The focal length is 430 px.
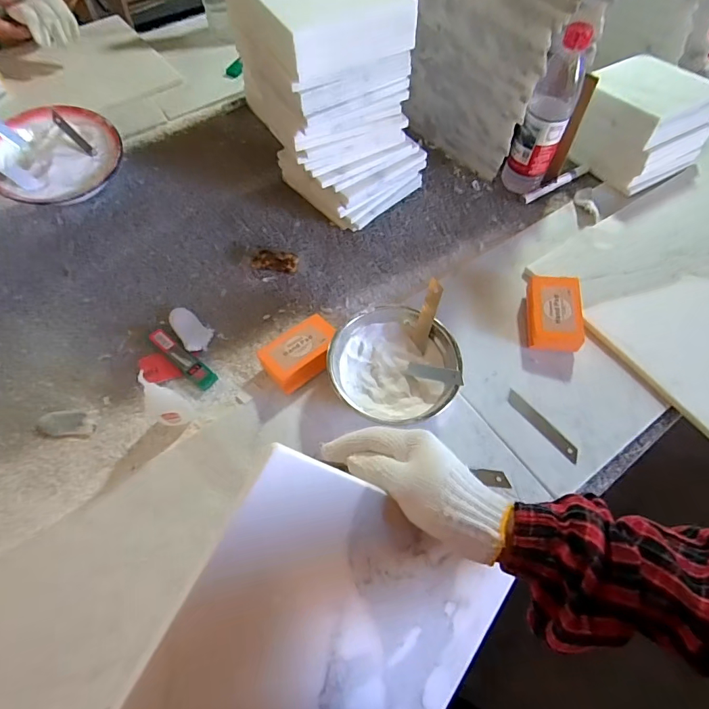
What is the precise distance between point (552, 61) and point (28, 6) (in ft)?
2.937

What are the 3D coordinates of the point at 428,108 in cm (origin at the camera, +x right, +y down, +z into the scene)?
(12.8, -42.6, 74.3)

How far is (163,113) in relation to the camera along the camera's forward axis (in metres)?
0.793

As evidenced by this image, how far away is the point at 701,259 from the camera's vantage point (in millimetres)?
608

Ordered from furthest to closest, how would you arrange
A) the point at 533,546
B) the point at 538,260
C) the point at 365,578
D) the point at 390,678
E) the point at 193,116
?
the point at 193,116
the point at 538,260
the point at 390,678
the point at 365,578
the point at 533,546

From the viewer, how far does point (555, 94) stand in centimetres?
59.1

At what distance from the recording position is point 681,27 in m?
0.754

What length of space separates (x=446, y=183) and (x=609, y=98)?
27.6 centimetres

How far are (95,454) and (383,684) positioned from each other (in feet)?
1.239

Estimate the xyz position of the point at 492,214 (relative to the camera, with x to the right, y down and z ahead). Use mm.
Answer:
(221, -225, 690)

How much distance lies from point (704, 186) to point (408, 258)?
521mm

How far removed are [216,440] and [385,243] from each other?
0.373 m

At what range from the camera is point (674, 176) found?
29.41 inches

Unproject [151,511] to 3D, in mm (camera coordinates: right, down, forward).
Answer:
(-215, 165, 457)

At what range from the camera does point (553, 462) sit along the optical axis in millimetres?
482

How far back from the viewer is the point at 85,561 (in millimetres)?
427

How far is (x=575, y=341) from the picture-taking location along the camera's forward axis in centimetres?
52.5

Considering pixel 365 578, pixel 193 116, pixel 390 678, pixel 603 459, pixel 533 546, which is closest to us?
pixel 533 546

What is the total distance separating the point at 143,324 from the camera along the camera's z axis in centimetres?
57.6

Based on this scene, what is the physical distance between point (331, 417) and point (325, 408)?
14 millimetres

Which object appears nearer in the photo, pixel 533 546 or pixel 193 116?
pixel 533 546

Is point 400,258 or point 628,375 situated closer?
point 628,375

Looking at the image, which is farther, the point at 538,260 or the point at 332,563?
the point at 538,260
